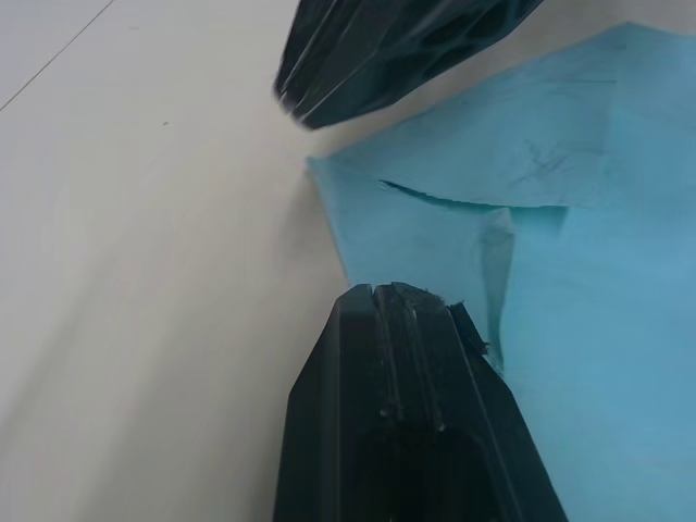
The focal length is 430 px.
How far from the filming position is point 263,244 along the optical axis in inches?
4.60

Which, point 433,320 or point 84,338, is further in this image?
point 84,338

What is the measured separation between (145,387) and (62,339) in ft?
0.100

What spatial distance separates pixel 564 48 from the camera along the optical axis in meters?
0.136

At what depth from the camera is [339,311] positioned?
2.83 inches

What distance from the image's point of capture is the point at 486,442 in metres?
0.056

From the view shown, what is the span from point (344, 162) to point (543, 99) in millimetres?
60

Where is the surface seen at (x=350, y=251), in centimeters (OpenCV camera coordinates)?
(0.1, -0.2, 11.0)

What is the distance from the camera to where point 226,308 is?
10.9cm

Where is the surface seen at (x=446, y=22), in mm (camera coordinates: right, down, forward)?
(17, -42, 76)

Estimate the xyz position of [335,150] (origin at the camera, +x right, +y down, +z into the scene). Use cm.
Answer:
(-0.4, -3.2, 12.6)

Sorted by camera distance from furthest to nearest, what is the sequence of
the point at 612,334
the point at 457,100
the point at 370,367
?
1. the point at 457,100
2. the point at 612,334
3. the point at 370,367

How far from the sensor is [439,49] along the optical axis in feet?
0.273

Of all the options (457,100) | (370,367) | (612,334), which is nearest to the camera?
(370,367)

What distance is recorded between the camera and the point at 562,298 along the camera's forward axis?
92 millimetres

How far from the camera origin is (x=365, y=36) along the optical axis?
0.074 meters

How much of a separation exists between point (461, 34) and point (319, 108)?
0.031 meters

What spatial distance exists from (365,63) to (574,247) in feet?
0.202

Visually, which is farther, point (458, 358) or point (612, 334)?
point (612, 334)

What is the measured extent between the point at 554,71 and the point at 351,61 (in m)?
0.085

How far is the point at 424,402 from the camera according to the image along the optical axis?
0.191ft

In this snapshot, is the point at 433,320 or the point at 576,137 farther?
the point at 576,137
